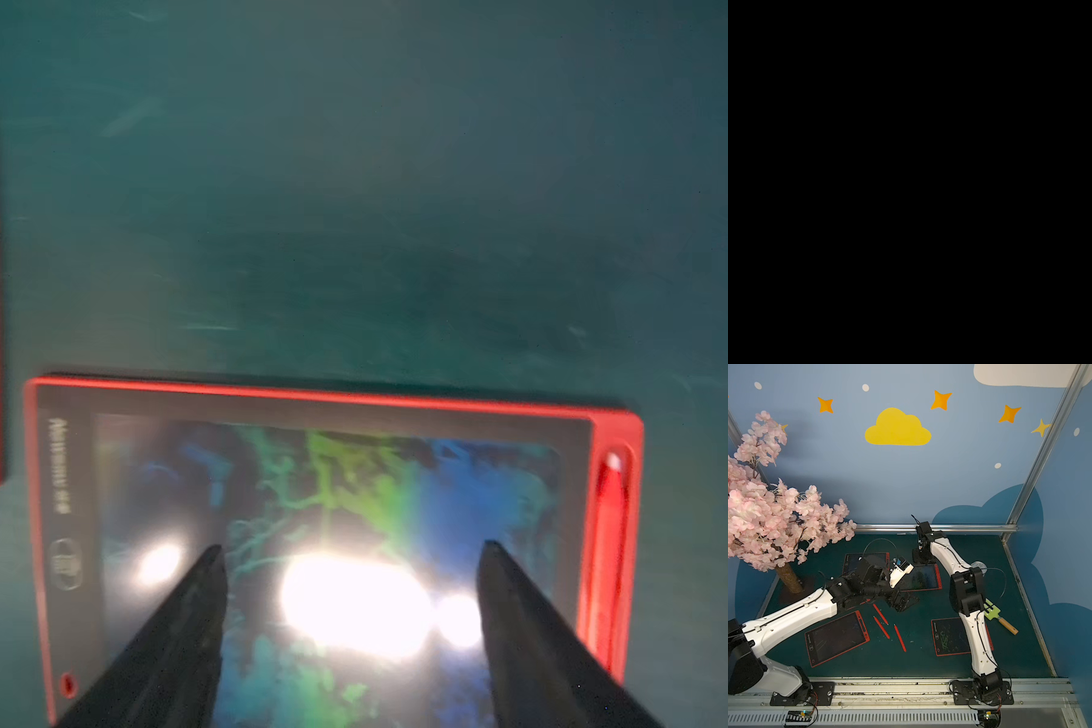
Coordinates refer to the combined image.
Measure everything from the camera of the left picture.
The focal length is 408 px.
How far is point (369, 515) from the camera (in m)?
0.15
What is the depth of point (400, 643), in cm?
15.4
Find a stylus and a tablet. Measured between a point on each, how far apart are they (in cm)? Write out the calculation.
Stylus: pixel (611, 553), depth ≈ 14.0 cm
Tablet: pixel (61, 493), depth ≈ 16.8 cm
Difference across the image ≈ 20.8 cm
Depth difference = 16.8 - 14.0 = 2.8 cm
Distance = √(difference across the image² + depth difference²) = √(20.8² + 2.8²) = 21.0 cm
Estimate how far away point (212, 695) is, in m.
0.09
